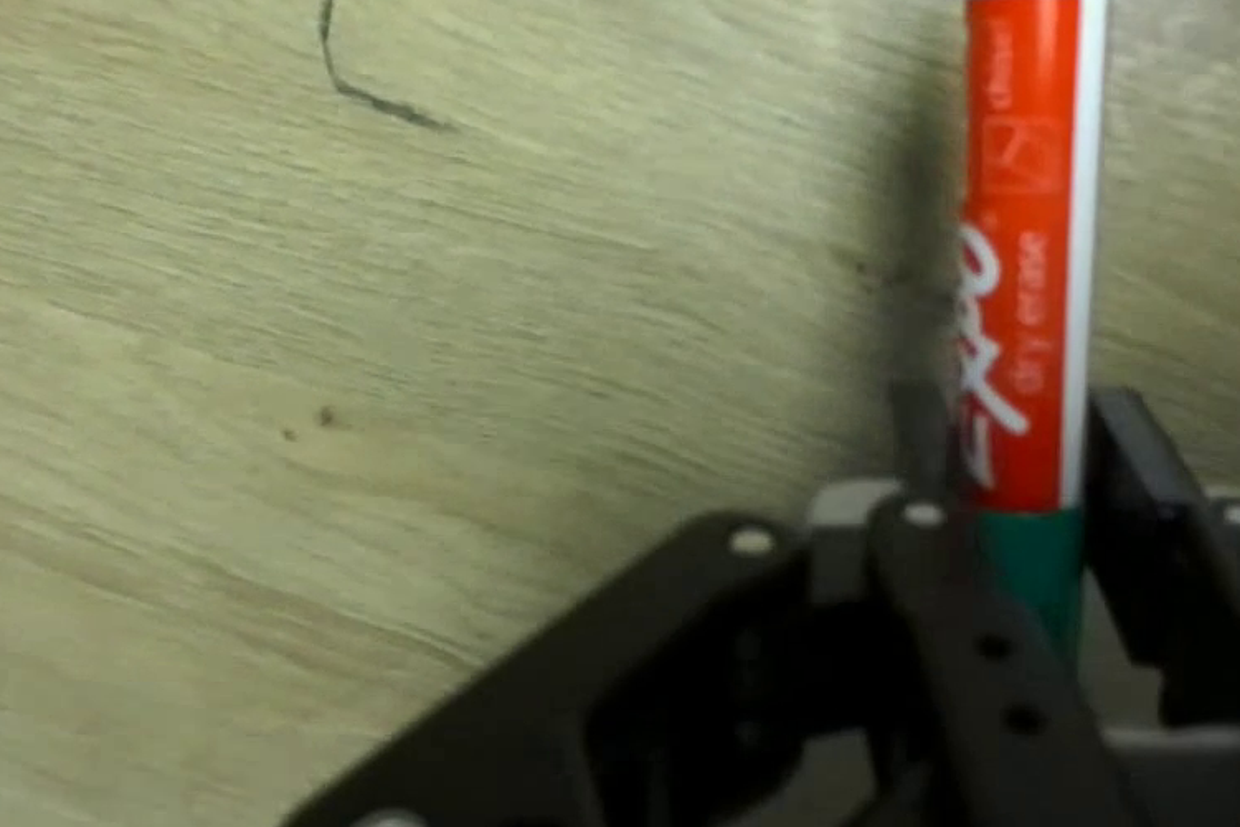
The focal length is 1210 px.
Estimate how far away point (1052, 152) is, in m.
0.142
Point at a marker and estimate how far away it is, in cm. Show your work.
Pixel: (1024, 238)
Opposite edges: (955, 240), (1094, 247)
Size in pixels = √((1094 − 955)² + (247 − 240)²) = 139 px
Physical size ≈ 1.7 cm
Distance = focal length × physical size / size in pixels = 1210 × 1.7 / 139 = 14.8 cm
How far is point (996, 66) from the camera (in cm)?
14.2
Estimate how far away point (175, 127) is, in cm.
24.9
